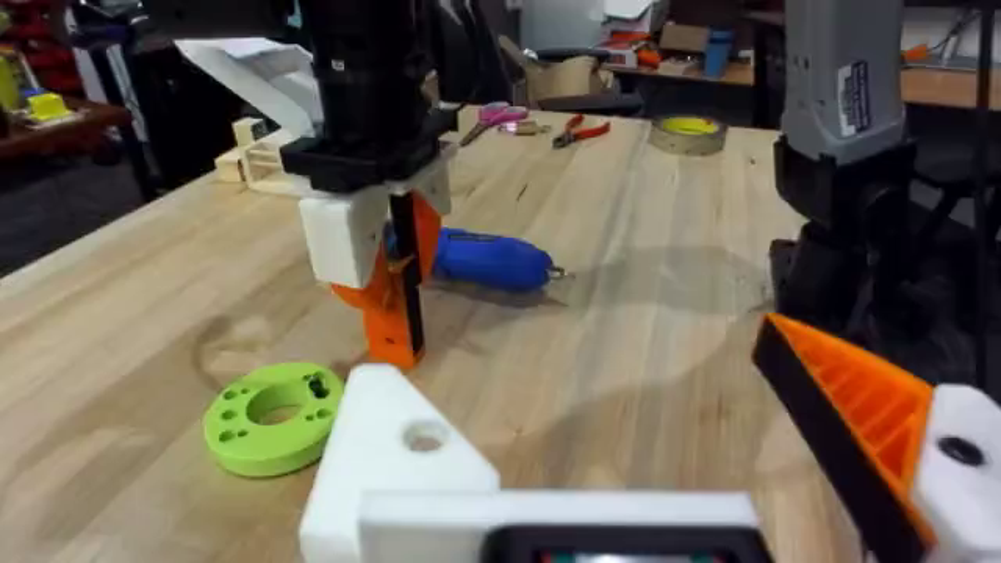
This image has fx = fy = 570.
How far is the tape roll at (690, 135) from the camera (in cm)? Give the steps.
Actual span ≈ 9.9 cm
Edges: (651, 136), (724, 136)
Span in the image = 724 − 651 = 73 px
Depth = focal length × actual span ÷ span in the image = 570 × 9.9 ÷ 73 = 77.3 cm
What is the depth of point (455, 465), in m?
0.136
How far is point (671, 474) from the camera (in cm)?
34.4
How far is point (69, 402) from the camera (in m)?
0.402
